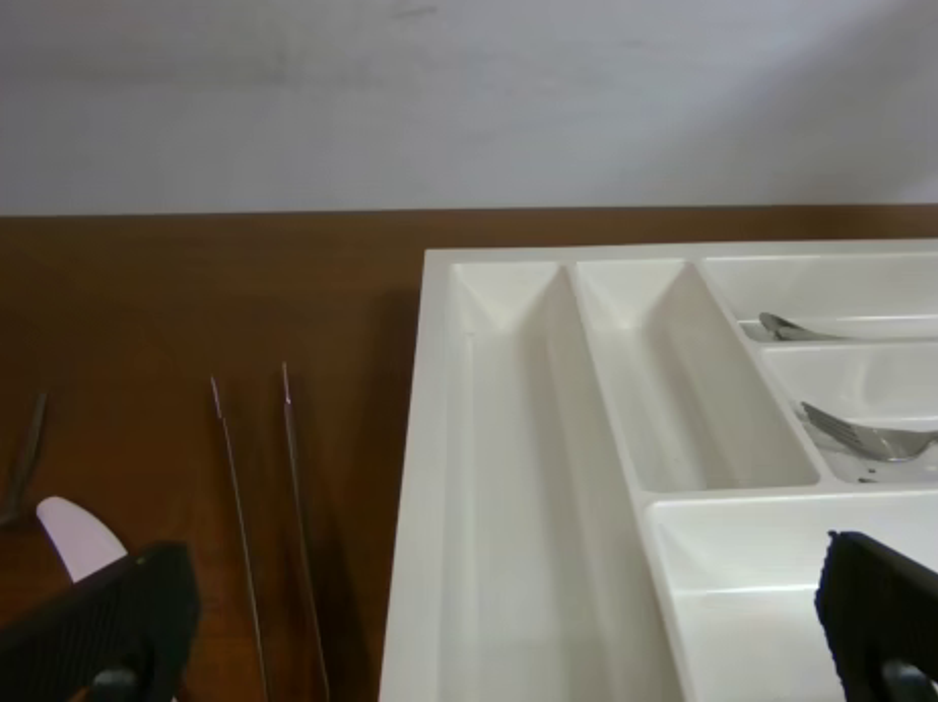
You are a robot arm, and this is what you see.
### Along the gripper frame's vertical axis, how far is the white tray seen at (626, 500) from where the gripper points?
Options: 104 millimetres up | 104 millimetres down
104 millimetres down

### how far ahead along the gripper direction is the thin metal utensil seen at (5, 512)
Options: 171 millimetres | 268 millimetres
171 millimetres

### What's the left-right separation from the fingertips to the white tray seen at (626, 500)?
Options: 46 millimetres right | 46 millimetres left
46 millimetres right

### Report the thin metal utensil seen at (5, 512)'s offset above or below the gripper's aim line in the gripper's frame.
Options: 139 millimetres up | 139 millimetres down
139 millimetres down

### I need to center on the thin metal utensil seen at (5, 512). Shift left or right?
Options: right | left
left

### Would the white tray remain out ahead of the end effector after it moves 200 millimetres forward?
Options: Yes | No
No

